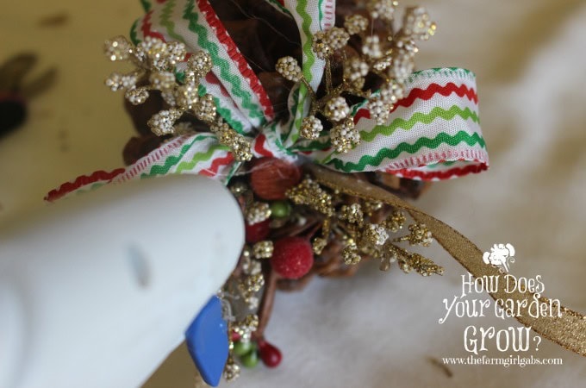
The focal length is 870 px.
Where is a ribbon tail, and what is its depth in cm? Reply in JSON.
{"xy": [162, 164], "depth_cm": 22.6}
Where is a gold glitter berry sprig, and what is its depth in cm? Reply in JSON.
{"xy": [170, 88], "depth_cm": 20.9}
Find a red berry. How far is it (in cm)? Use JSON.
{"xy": [273, 178], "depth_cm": 24.7}
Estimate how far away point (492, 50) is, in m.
0.32
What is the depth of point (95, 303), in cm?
17.7
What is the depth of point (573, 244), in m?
0.28
